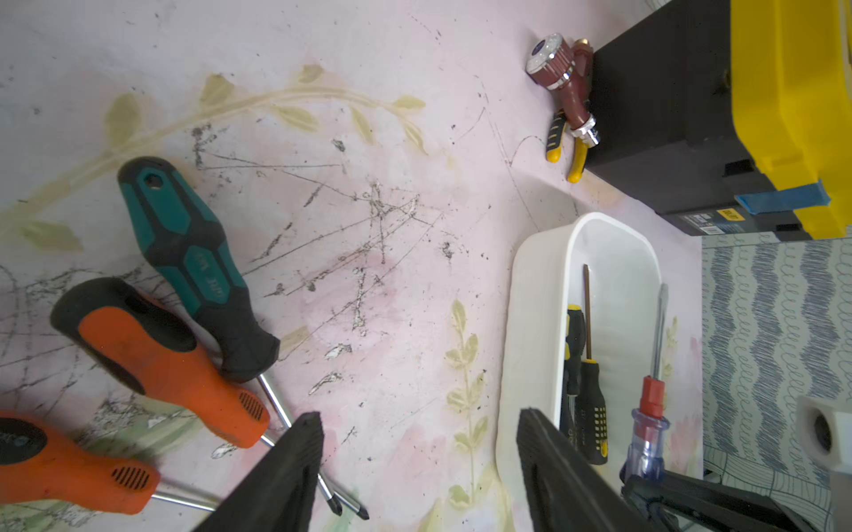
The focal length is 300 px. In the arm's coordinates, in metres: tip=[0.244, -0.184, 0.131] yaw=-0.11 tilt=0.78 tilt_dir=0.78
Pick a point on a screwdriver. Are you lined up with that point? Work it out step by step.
Screwdriver: pixel (113, 494)
Spot straight below the gripper: (325, 361)
Gap right in the picture ≈ -0.093 m
Gap up in the picture ≈ -0.040 m
Picture right, in the arm's axes = (cos(yaw), sin(yaw)) = (cos(-0.11), sin(-0.11)) = (0.994, -0.110)
Picture up, in the arm's axes = (-sin(yaw), cos(yaw)) = (0.110, 0.994)
Move = gap right × picture right + gap up × picture up = -0.093 × (0.994, -0.110) + (-0.040) × (0.110, 0.994) = (-0.097, -0.030) m
Goal = tip + move = (0.244, -0.184) + (-0.097, -0.030) = (0.147, -0.214) m
Length of the move = √((-0.097)² + (-0.030)²) = 0.102 m
Lined up (within 0.02 m)? 0.102 ≥ 0.02, so no
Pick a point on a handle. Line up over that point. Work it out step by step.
Handle: pixel (179, 229)
Spot straight below the gripper: (325, 361)
Gap right in the picture ≈ -0.075 m
Gap up in the picture ≈ 0.067 m
Picture right, in the arm's axes = (cos(yaw), sin(yaw)) = (cos(-0.11), sin(-0.11)) = (0.994, -0.110)
Picture up, in the arm's axes = (-sin(yaw), cos(yaw)) = (0.110, 0.994)
Move = gap right × picture right + gap up × picture up = -0.075 × (0.994, -0.110) + 0.067 × (0.110, 0.994) = (-0.067, 0.075) m
Goal = tip + move = (0.244, -0.184) + (-0.067, 0.075) = (0.177, -0.109) m
Length of the move = √((-0.067)² + 0.075²) = 0.101 m
Lined up already (within 0.02 m)? 0.101 ≥ 0.02, so no
